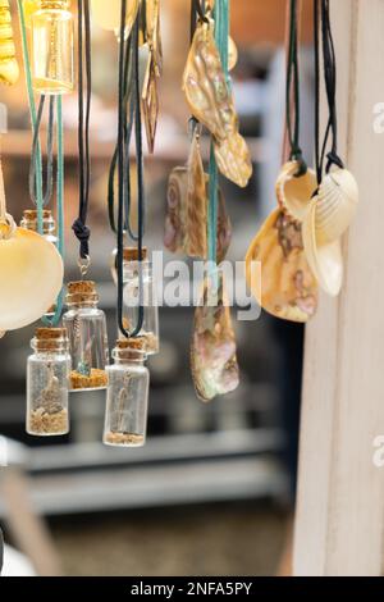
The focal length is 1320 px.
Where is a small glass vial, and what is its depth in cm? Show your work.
Location: (48, 383)
Edge pixels: (46, 436), (50, 328)
Span in pixels = √((50 - 46)² + (436 - 328)²) = 108 px
Physical span ≈ 3.8 cm
Depth = focal length · physical span / span in pixels = 1320 · 3.8 / 108 = 46.4 cm
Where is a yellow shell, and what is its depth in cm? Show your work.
Location: (282, 270)
Edge pixels: (270, 214), (293, 320)
Span in pixels = √((293 - 270)² + (320 - 214)²) = 108 px
Physical span ≈ 3.9 cm
Depth = focal length · physical span / span in pixels = 1320 · 3.9 / 108 = 47.7 cm
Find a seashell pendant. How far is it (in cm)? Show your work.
Location: (214, 345)
Edge pixels: (214, 397), (215, 273)
Span in pixels = √((215 - 214)² + (397 - 273)²) = 124 px
Physical span ≈ 4.4 cm
Depth = focal length · physical span / span in pixels = 1320 · 4.4 / 124 = 46.8 cm
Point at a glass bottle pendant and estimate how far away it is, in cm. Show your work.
Location: (86, 337)
Edge pixels: (81, 281), (91, 388)
Span in pixels = √((91 - 81)² + (388 - 281)²) = 107 px
Physical span ≈ 3.9 cm
Depth = focal length · physical span / span in pixels = 1320 · 3.9 / 107 = 48.1 cm
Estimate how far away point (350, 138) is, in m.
0.534
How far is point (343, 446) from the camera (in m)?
0.561
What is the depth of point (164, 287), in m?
0.541
